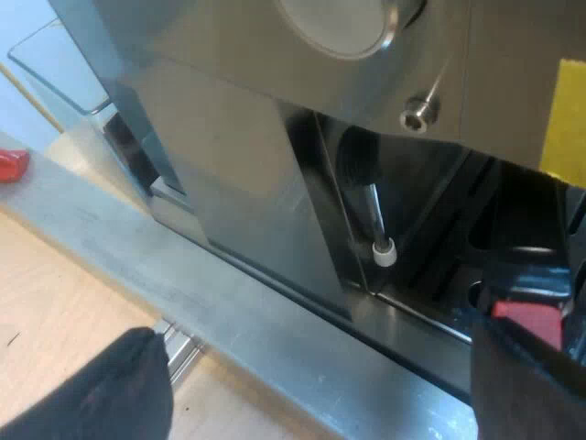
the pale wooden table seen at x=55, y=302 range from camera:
17.5 inches
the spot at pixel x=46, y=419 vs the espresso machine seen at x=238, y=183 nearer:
the spot at pixel x=46, y=419
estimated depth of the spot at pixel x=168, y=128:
11.0 inches
